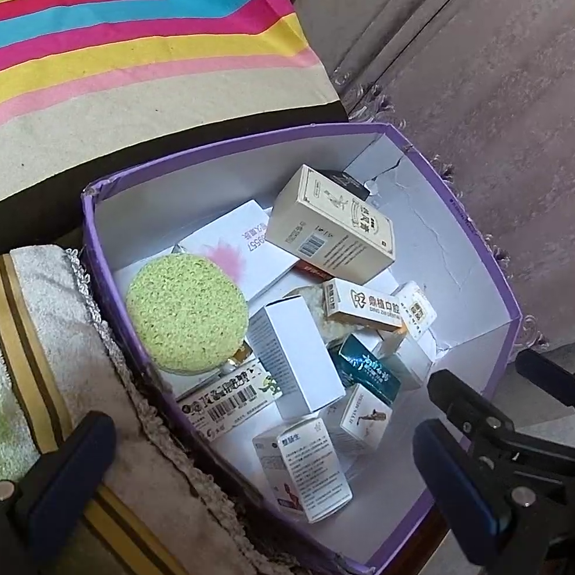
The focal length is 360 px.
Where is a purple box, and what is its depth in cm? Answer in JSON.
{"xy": [143, 209], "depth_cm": 19.6}
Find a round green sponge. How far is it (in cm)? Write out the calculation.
Position in the image: (188, 314)
Edge pixels: (161, 257), (216, 366)
Size in the image = sqrt((216 - 161)^2 + (366 - 257)^2) = 122 px
Physical size ≈ 7.7 cm
Depth = focal length * physical size / size in the image = 360 * 7.7 / 122 = 22.7 cm
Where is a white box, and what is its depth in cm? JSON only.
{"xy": [297, 456], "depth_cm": 21.9}
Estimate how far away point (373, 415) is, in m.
0.259
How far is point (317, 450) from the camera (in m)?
0.227
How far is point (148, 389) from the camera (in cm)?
13.2
